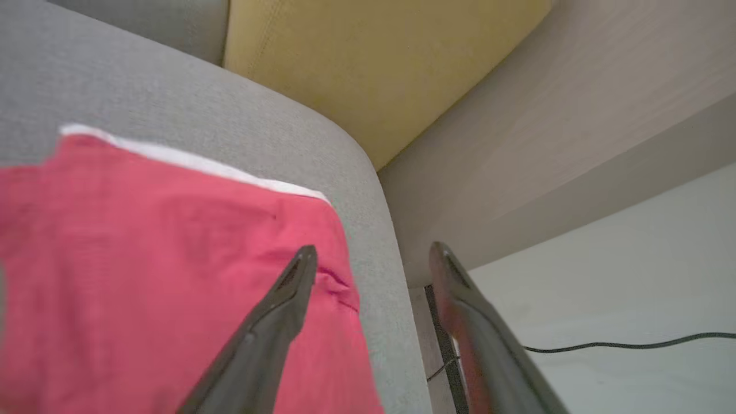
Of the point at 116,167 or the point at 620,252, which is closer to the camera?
the point at 116,167

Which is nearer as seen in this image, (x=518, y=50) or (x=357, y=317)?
(x=357, y=317)

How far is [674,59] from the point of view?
0.264m

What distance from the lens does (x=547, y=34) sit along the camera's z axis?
1.187ft

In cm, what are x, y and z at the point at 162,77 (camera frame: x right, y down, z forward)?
(-15.8, -11.7, 21.2)

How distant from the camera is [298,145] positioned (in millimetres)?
271

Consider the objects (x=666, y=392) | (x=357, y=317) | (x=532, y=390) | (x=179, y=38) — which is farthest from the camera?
(x=666, y=392)

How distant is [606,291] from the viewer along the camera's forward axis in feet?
1.646

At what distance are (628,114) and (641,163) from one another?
0.238ft

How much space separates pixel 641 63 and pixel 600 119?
0.066 meters

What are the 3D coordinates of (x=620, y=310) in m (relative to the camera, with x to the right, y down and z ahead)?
(0.441, 0.140, 0.483)

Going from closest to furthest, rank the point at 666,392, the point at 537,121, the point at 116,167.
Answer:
the point at 116,167, the point at 537,121, the point at 666,392

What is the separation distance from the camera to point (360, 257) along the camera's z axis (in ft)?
0.814

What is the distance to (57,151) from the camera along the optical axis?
14.3cm

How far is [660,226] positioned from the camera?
0.452m

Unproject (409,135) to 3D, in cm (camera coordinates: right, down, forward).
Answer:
(6.8, -15.9, 47.4)

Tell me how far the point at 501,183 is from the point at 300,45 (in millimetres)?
312

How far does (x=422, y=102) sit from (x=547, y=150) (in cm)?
18.0

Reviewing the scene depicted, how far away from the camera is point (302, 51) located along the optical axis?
31.6 centimetres

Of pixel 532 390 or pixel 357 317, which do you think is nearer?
pixel 532 390

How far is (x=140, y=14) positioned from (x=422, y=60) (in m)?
0.318

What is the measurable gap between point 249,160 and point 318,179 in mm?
63

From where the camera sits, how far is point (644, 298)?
1.506ft
